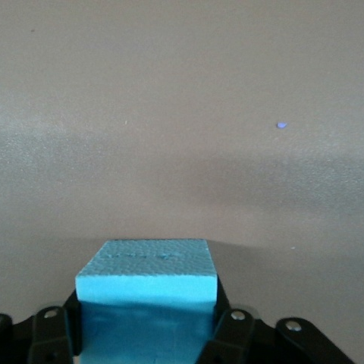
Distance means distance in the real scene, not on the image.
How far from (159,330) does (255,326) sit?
40 millimetres

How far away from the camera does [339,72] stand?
6.76 inches

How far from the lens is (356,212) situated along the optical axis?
177mm

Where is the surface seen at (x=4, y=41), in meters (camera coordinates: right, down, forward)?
(-0.104, -0.083, 0.168)

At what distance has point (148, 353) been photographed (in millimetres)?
124

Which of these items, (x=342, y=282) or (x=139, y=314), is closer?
(x=139, y=314)

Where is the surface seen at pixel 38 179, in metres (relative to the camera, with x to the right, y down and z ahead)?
(-0.087, -0.002, 0.174)

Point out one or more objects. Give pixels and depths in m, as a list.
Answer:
- light blue block [148, 277]: 0.121 m

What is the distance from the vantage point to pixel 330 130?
17.4 centimetres

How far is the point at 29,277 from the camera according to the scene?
177mm

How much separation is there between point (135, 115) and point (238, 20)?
0.080m

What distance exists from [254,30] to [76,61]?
0.104 m

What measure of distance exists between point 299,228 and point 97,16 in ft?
0.564

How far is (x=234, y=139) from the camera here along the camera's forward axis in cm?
17.3

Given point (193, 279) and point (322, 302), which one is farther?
point (322, 302)

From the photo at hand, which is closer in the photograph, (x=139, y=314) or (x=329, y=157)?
(x=139, y=314)

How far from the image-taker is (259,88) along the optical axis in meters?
0.172

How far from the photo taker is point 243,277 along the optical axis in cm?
17.9
